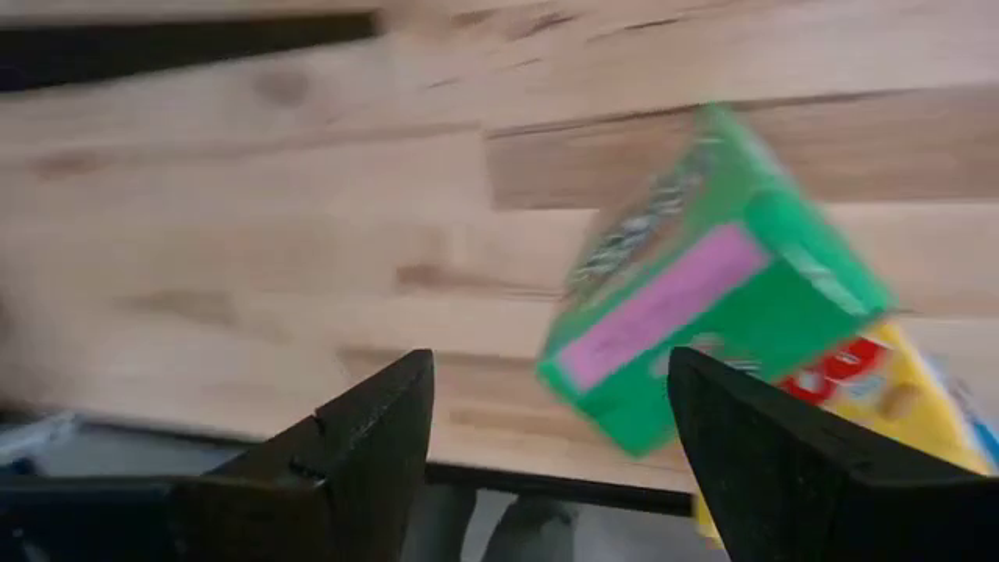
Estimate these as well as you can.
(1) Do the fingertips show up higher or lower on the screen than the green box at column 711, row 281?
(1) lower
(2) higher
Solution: 1
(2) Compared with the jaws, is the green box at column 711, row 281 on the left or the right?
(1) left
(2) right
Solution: 2
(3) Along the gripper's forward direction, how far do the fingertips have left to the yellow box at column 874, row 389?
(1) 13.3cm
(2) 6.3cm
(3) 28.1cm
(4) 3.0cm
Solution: 4
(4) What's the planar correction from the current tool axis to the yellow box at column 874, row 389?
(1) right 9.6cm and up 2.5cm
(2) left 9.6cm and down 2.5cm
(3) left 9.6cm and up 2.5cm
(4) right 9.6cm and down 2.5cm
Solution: 4
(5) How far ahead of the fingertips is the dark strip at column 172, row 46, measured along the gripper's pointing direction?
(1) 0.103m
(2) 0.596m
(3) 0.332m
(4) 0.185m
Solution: 4
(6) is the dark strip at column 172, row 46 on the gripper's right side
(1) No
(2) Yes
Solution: 1
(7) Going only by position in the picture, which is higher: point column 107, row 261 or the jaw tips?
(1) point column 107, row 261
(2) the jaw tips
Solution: 1
